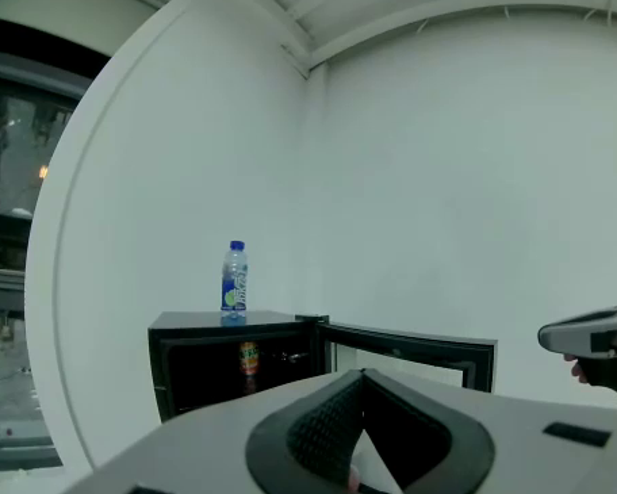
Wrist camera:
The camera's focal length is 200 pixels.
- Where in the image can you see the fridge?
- (240, 357)
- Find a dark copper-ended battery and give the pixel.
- not in view
